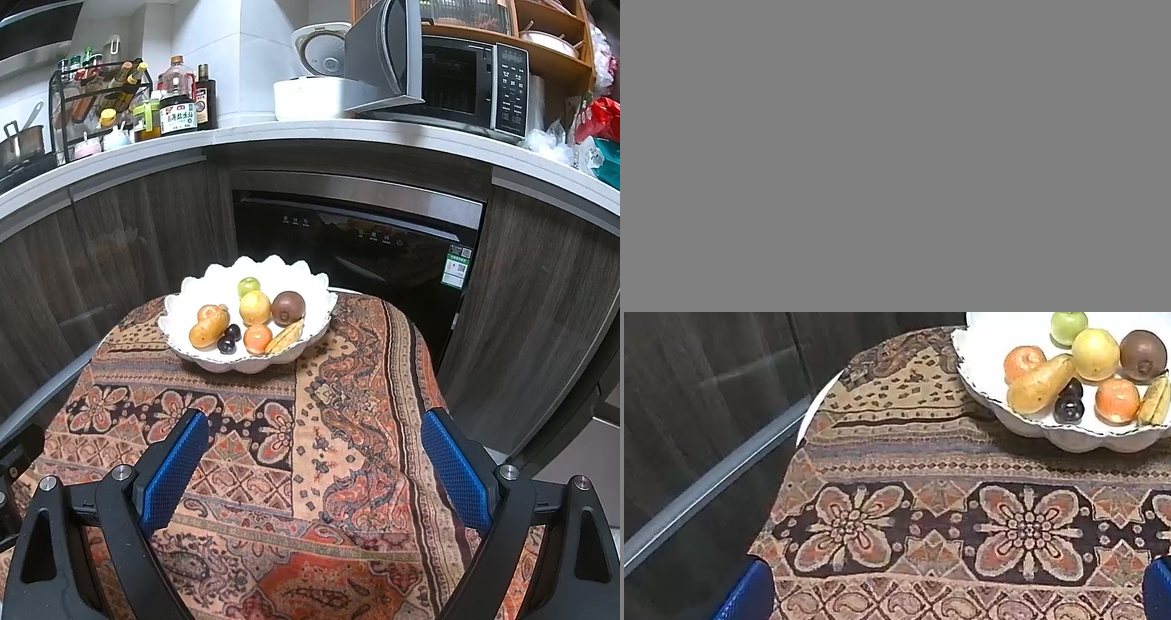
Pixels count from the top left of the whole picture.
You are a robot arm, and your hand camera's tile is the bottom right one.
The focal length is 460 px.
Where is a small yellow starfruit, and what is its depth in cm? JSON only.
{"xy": [1157, 402], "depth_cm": 41.3}
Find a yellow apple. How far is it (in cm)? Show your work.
Location: (1094, 354)
Opposite edges: (1095, 328), (1095, 383)
Size in pixels = 383 - 328 = 55 px
True size ≈ 5.9 cm
Depth = focal length · true size / size in pixels = 460 · 5.9 / 55 = 49.3 cm
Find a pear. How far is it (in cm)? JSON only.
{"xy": [1037, 386], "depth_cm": 42.3}
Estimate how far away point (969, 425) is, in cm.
46.0
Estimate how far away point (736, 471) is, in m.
0.539
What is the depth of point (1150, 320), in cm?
51.2
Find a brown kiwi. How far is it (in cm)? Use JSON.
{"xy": [1141, 354], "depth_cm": 45.6}
